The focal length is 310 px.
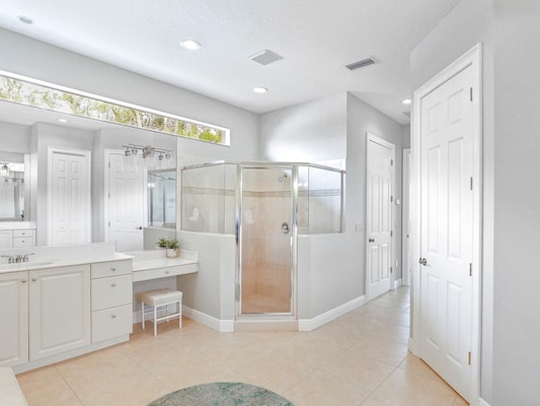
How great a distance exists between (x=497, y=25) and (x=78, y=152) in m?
3.56

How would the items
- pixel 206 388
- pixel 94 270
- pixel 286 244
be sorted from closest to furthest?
pixel 206 388 → pixel 94 270 → pixel 286 244

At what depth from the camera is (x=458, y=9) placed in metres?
2.24

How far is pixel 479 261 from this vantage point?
2.00 m

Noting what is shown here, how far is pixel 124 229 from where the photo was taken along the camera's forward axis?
3.48 meters

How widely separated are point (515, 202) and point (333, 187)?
2264 mm

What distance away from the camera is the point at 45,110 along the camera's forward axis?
9.75ft

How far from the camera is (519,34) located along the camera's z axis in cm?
180

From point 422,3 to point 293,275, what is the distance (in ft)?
9.14

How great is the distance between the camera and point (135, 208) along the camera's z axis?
11.7 feet

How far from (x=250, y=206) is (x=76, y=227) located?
1721 millimetres

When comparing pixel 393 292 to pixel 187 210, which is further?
pixel 393 292

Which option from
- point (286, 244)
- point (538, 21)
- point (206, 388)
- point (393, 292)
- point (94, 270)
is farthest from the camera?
point (393, 292)

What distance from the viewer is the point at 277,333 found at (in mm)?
3409

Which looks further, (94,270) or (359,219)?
(359,219)

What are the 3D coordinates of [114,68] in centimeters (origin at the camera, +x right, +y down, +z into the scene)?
(-163, -142, 341)

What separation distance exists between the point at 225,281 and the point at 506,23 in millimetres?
3216

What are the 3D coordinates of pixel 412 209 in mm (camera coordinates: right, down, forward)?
(1347, 62, 2872)

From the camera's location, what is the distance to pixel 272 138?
4902 millimetres

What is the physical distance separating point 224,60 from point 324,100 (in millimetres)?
1582

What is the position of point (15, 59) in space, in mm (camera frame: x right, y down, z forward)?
(-2174, -1231, 2811)

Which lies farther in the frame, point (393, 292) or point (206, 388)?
point (393, 292)

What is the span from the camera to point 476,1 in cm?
205
